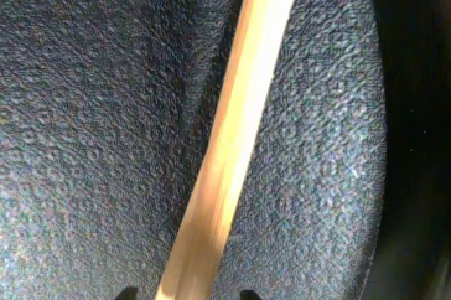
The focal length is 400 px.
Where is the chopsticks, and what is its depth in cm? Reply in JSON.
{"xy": [227, 163], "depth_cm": 8.7}
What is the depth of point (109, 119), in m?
0.089
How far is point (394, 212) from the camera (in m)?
0.092
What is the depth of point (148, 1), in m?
0.077
